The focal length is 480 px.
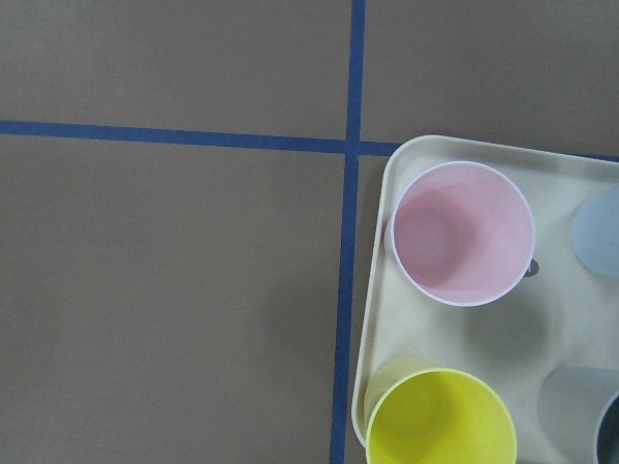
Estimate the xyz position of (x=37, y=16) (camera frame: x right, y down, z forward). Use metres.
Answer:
(-0.197, -0.156, 0.347)

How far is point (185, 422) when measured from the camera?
0.33 m

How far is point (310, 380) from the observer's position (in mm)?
328

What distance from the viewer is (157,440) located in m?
0.32

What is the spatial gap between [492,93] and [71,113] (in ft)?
0.99

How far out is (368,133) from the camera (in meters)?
0.34

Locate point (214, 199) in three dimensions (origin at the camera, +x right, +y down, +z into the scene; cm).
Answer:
(-6.7, -2.3, 33.8)

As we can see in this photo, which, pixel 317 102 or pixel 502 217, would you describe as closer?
pixel 502 217

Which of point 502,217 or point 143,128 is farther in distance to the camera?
point 143,128

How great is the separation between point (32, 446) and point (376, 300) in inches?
9.93

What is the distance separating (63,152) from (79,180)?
0.91 inches

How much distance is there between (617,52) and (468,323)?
0.23 meters

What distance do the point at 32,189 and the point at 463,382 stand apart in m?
0.31

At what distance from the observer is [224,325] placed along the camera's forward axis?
331 mm

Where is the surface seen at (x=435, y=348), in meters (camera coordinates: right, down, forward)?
(0.087, 0.080, 0.330)

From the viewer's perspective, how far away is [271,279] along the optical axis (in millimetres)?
334

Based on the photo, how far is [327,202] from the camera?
1.111 feet

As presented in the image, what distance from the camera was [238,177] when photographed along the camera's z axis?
0.34 m

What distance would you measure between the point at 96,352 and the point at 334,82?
25.1cm

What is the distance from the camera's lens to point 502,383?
1.080 ft

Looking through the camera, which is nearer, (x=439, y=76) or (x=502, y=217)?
(x=502, y=217)
